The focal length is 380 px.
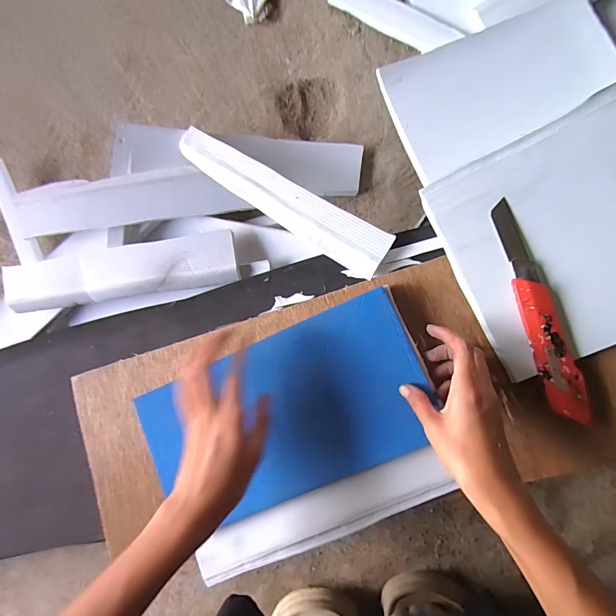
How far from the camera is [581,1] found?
37.6 cm

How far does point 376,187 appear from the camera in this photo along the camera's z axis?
0.478 m

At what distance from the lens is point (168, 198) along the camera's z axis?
1.567 feet

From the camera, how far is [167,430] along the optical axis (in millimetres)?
400

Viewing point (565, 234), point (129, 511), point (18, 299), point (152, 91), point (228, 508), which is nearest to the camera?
point (228, 508)

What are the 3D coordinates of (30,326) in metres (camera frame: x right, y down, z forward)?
(-0.360, 0.024, 0.497)

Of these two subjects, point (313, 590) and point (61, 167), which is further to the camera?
point (61, 167)

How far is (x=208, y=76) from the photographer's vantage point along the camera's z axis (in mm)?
525

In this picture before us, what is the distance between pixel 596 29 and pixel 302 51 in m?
0.325

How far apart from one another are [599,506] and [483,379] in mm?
252

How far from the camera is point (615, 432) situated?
0.342 meters

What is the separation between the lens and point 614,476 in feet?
1.360

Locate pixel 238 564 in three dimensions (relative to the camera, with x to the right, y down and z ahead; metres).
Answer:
(-0.069, 0.256, 0.382)

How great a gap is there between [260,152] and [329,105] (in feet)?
0.393

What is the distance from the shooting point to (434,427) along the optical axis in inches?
12.11

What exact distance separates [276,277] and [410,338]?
0.517 feet

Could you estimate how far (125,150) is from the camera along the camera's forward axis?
18.40 inches

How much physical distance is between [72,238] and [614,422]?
0.627 meters

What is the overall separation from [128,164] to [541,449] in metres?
0.543

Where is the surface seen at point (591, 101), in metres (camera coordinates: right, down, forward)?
(0.261, -0.190, 0.352)

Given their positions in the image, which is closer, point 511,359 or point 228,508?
point 228,508

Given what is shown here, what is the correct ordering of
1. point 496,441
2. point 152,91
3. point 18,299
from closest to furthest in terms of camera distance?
point 496,441
point 18,299
point 152,91
